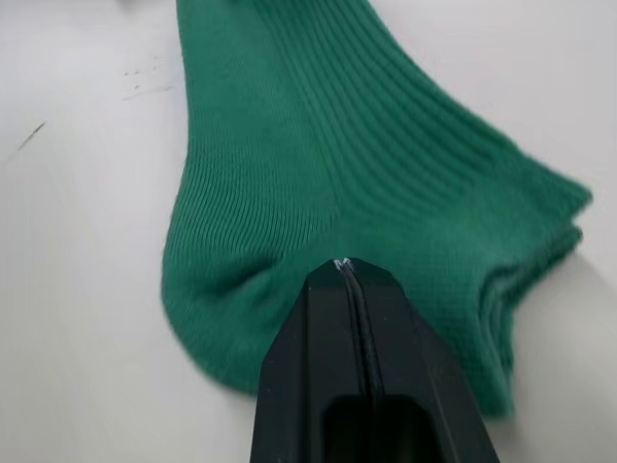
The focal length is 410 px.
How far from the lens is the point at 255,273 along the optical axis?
106 millimetres

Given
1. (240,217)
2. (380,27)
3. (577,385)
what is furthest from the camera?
(380,27)

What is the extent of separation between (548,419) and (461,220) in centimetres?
4.8

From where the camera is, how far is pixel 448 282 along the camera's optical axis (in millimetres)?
90

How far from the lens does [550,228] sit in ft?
0.317

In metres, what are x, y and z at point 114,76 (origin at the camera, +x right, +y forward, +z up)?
(-0.088, 0.181, 0.070)

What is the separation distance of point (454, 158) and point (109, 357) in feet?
0.355

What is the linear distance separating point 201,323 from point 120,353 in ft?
0.084

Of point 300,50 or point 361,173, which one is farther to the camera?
point 300,50

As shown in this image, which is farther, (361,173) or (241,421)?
(361,173)

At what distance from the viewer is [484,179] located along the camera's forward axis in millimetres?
108

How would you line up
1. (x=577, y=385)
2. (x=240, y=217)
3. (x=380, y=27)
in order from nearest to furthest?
(x=577, y=385) < (x=240, y=217) < (x=380, y=27)

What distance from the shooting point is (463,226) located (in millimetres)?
102

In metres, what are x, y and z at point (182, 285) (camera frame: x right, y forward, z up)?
(-0.033, 0.104, -0.014)

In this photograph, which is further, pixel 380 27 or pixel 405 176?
pixel 380 27

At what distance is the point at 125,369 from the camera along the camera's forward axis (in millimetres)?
103

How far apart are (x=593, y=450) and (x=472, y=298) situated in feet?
0.129

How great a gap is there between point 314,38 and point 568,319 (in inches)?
4.82

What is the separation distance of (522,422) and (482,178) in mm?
60

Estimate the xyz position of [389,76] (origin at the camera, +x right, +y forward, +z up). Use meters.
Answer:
(0.027, 0.131, 0.050)

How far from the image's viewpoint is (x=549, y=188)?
0.327 ft

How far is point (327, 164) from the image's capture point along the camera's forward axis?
0.122 metres

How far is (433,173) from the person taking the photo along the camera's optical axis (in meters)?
0.113
